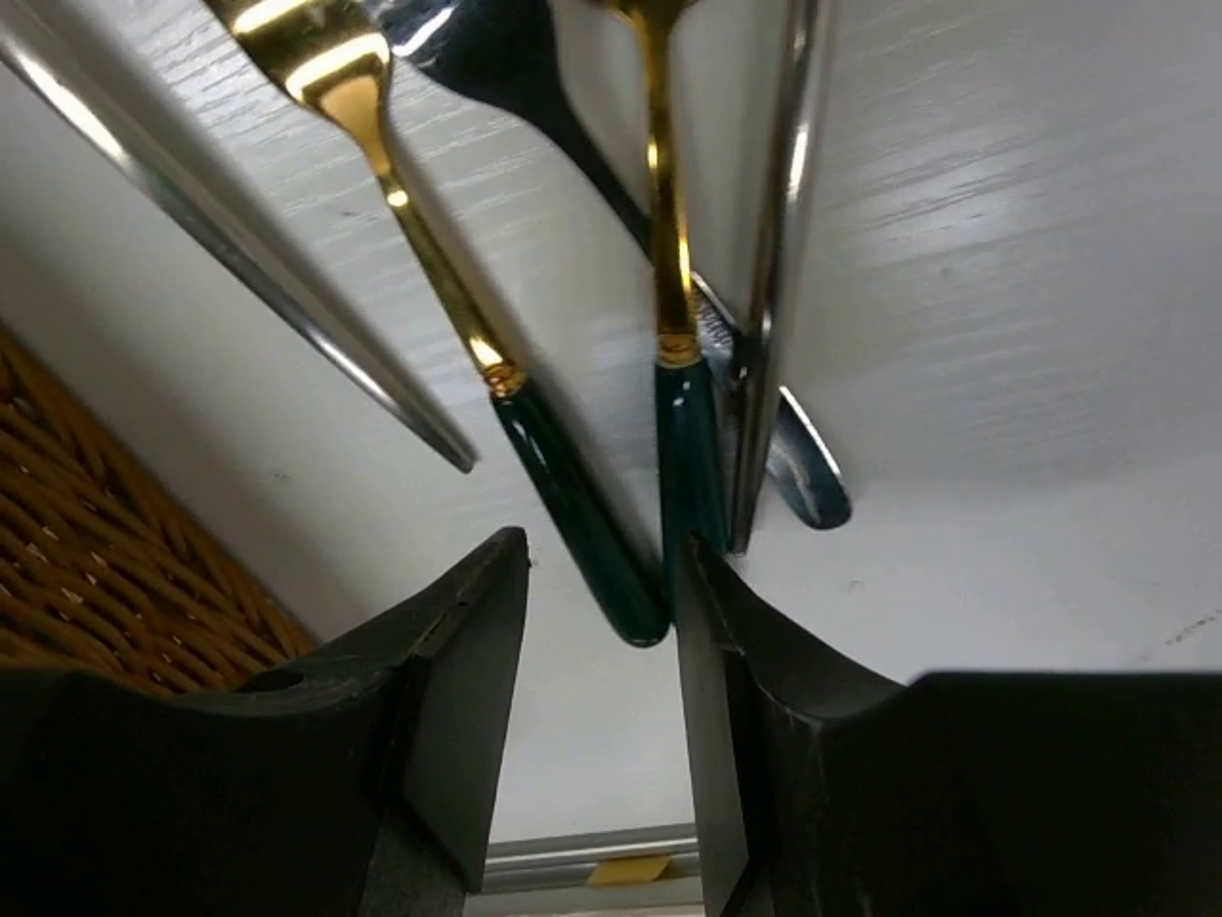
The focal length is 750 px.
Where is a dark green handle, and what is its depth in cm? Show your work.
Position in the image: (621, 581)
Edge pixels: (558, 529), (606, 502)
Span in the image = sqrt((606 - 558)^2 + (529 - 502)^2) = 55 px
Physical span ≈ 1.2 cm
Distance from the camera = focal length * physical span / span in the image = 750 * 1.2 / 55 = 16.4 cm
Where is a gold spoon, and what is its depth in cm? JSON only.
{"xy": [319, 48], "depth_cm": 11.4}
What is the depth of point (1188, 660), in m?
0.199
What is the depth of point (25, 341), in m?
0.154
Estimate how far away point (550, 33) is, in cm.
11.0
